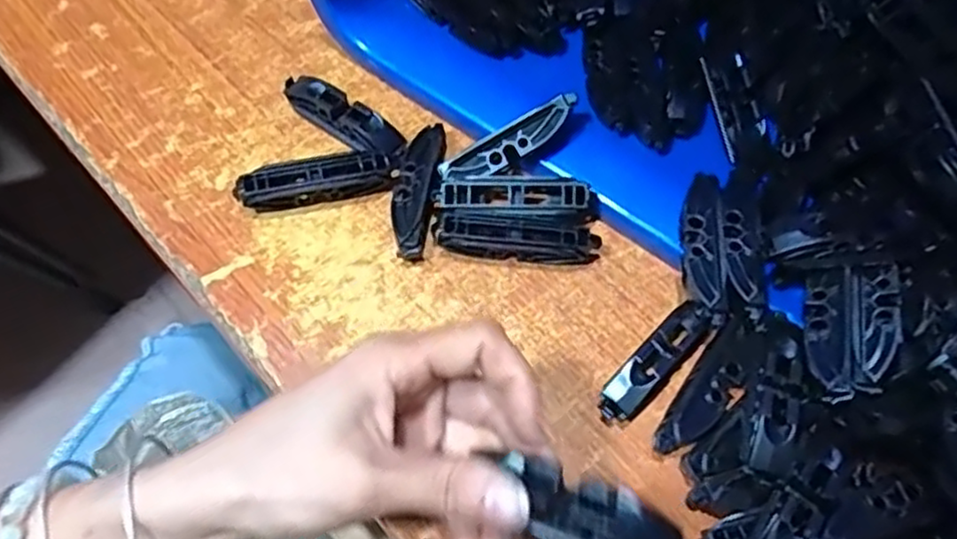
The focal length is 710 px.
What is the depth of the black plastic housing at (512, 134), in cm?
36.5
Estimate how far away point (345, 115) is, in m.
0.380
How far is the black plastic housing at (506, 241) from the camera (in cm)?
36.0
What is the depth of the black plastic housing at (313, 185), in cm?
36.8
